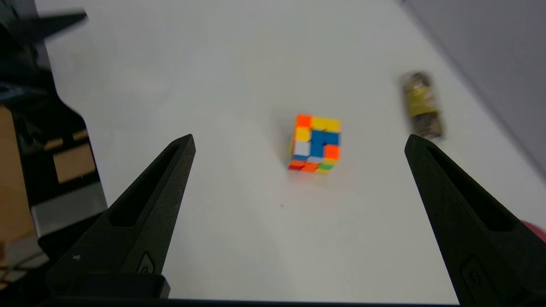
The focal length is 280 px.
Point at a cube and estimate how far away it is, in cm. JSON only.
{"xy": [317, 130], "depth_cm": 33.8}
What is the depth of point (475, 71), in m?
0.480
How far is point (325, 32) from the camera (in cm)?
50.0
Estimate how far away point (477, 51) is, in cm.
46.6
